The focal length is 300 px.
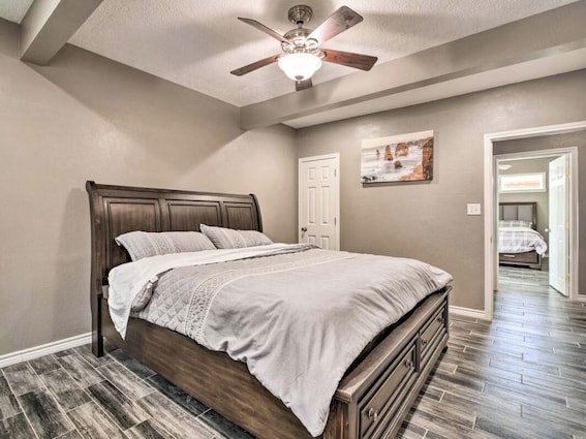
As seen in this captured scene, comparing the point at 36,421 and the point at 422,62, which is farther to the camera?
the point at 422,62

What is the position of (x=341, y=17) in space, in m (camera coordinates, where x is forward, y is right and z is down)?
(1.81, 0.29, -1.21)

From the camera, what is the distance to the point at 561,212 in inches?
186

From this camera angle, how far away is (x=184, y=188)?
3.56m

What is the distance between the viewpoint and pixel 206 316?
1.61m

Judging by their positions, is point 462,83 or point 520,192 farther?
point 520,192

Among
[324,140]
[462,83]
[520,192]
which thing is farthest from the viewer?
[520,192]

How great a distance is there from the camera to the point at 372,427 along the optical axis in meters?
1.37

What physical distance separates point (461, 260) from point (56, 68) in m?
4.68

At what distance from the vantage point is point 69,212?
8.60 feet

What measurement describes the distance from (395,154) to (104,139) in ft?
11.5

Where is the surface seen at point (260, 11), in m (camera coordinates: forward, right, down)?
(2.22, -0.24, -1.54)

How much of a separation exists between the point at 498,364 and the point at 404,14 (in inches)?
111

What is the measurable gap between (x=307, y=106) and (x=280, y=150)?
1547 millimetres

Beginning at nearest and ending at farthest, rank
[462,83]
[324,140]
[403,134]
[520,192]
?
[462,83] → [403,134] → [324,140] → [520,192]

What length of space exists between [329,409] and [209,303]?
0.81 m

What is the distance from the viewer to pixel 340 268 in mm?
2131

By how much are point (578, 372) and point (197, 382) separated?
9.17ft

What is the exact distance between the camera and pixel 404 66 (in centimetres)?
281

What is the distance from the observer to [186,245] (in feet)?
9.22

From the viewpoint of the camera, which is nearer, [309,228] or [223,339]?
[223,339]

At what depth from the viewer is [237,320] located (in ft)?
4.83

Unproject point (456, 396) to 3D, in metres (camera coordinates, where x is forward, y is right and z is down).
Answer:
(2.03, 1.08, 1.17)
